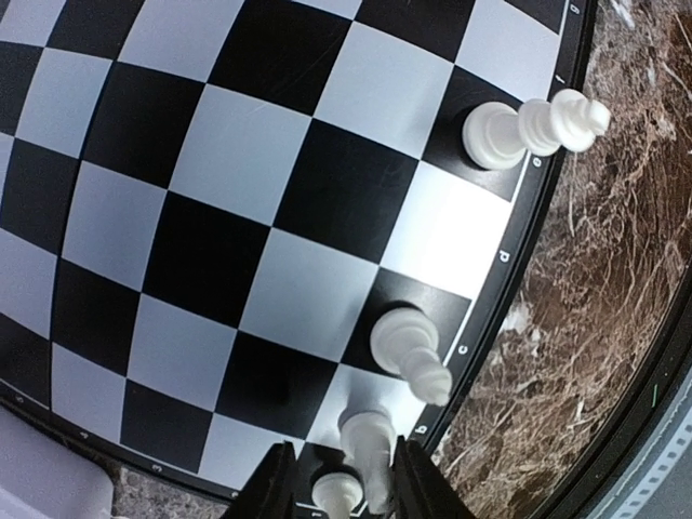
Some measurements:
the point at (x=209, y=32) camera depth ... 87 millimetres.
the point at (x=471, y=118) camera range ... 93 millimetres.
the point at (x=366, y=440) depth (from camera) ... 100 millimetres.
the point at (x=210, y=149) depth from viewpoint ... 93 millimetres.
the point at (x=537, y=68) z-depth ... 95 millimetres.
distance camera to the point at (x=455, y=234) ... 103 millimetres.
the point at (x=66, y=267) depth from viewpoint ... 96 millimetres.
